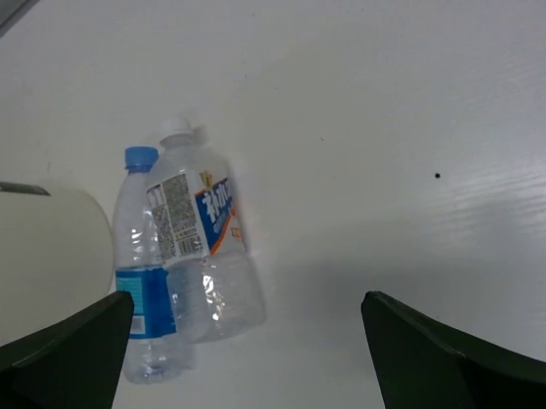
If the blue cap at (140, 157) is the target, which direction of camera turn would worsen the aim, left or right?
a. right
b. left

a. right

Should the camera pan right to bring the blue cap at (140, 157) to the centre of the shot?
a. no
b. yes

a. no

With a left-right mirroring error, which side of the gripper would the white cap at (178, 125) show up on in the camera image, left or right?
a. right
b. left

a. right

